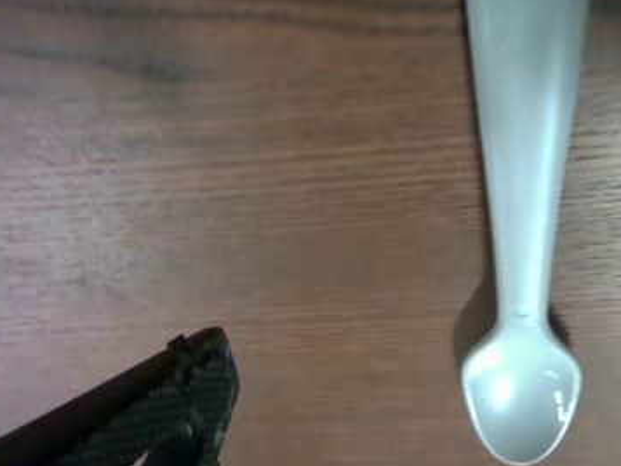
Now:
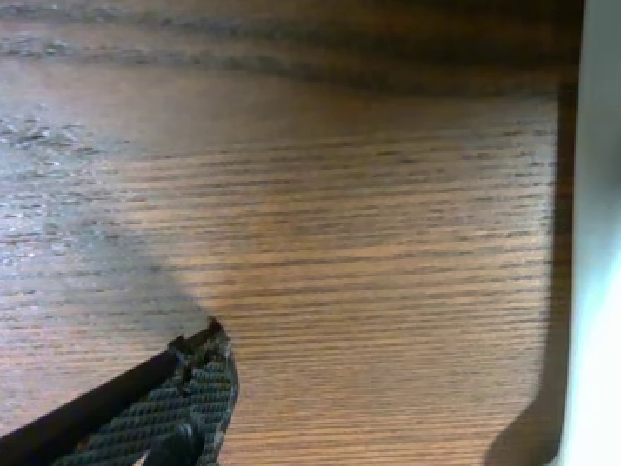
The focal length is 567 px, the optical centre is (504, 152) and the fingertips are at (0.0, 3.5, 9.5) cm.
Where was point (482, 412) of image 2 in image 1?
[446, 290]
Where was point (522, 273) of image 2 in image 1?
[458, 166]
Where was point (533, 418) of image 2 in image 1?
[483, 293]
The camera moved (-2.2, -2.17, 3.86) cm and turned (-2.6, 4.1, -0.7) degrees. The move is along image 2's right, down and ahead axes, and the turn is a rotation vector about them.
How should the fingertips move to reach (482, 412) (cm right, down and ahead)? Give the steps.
In image 1: (446, 290)
Lens distortion: small
Corrected for the turn = (446, 290) rotated by (2.6, -4.1, 0.7) degrees = (404, 263)
Parallax in y = 263 - 412 = -149 px
Pixels from centre = 263 - 152 = 111 px
Depth = (focal length * move down - pixels from centre * move ahead) / parallax = (567 * (-2.17) - 111 * 3.86) / (-149) = (-1230.39 - 428.46) / (-149) = -1658.85 / (-149) = 11.1 cm
Right of the camera = (x - centre x) * depth / focal length = (482 - 504) * 11.1 / 567 = -0.4 cm
Down from the camera = (y - centre y) * depth / focal length = (412 - 152) * 11.1 / 567 = 5.1 cm
From the fingertips = (right, down, depth) - fingertips = (-0.4, 5.1, 11.1) - (0.0, 3.5, 9.5) = (-0.4, 1.6, 1.6) cm
Would the fingertips close on that exact spot? no
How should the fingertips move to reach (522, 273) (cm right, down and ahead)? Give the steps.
In image 1: (458, 166)
Lens distortion: small
Corrected for the turn = (458, 166) rotated by (2.6, -4.1, 0.7) degrees = (417, 139)
Parallax in y = 139 - 273 = -134 px
Pixels from centre = 139 - 152 = -13 px
Depth = (focal length * move down - pixels from centre * move ahead) / parallax = (567 * (-2.17) - (-13) * 3.86) / (-134) = (-1230.39 - (-50.18)) / (-134) = -1180.21 / (-134) = 8.8 cm
Right of the camera = (x - centre x) * depth / focal length = (522 - 504) * 8.8 / 567 = 0.3 cm
Down from the camera = (y - centre y) * depth / focal length = (273 - 152) * 8.8 / 567 = 1.9 cm
From the fingertips = (right, down, depth) - fingertips = (0.3, 1.9, 8.8) - (0.0, 3.5, 9.5) = (0.3, -1.6, -0.7) cm
Would the fingertips close on that exact spot? maybe
